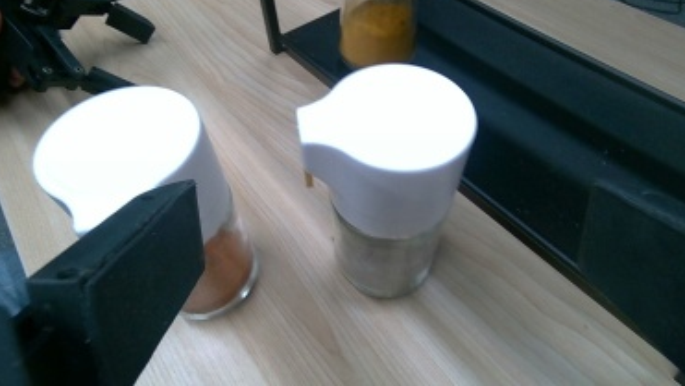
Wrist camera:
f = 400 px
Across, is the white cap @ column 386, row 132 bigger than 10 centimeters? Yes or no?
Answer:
No
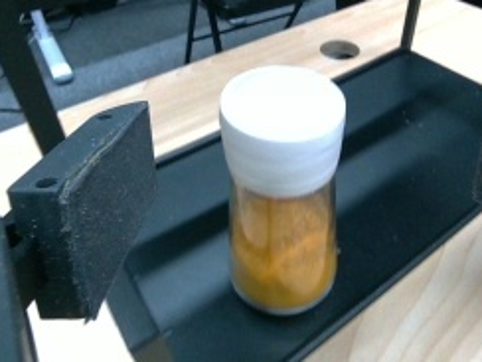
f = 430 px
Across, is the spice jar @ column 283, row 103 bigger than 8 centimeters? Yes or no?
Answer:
No
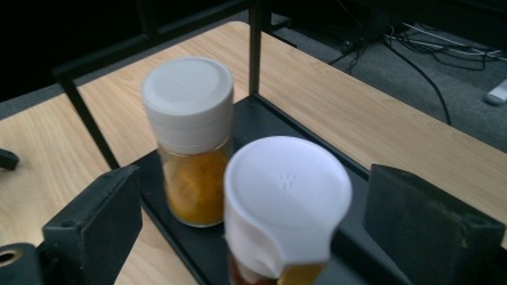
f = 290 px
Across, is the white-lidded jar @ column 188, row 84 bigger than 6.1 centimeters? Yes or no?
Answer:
No
